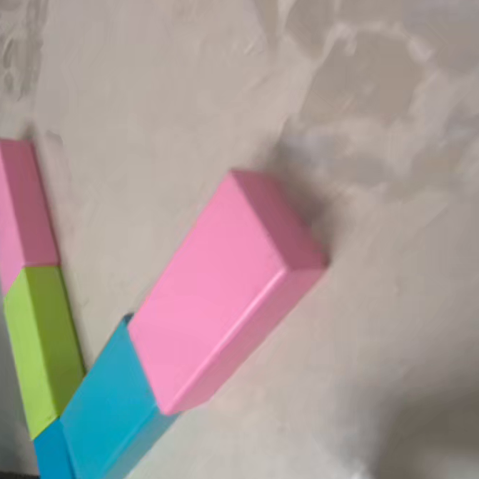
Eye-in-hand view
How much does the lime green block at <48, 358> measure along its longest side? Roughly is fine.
Roughly 57 mm
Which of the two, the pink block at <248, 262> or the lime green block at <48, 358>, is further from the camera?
The lime green block
